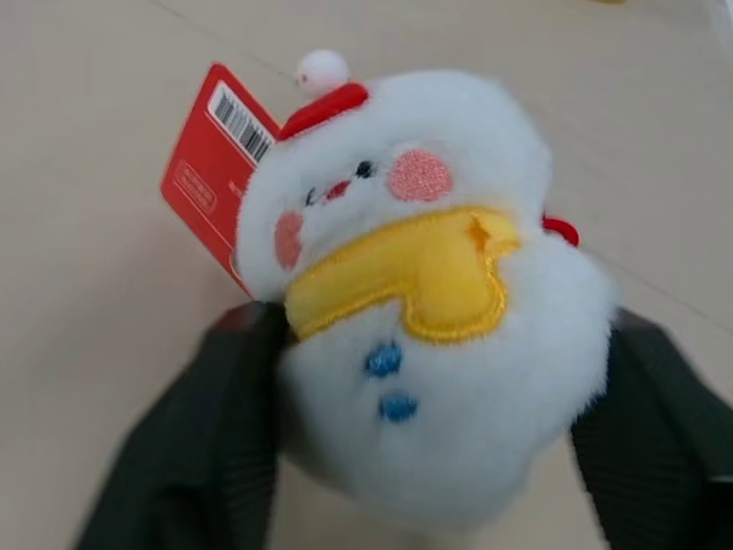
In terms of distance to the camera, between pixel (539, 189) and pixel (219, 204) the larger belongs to pixel (219, 204).
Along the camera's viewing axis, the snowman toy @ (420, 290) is 7.5 cm out.
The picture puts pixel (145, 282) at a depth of 14.5 cm.
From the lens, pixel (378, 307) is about 7.8 cm away.
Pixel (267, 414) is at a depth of 8.2 cm.
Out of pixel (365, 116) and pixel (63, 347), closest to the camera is pixel (365, 116).
